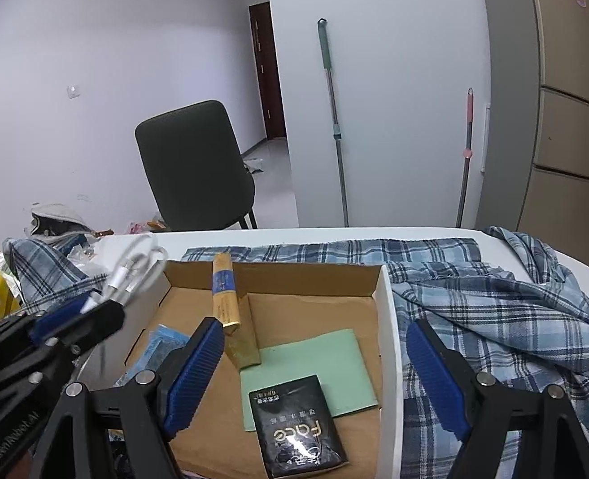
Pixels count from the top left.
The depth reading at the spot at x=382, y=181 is 1.26 m.
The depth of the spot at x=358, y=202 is 1.36 m.
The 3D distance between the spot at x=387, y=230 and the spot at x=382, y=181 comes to 0.99 m.
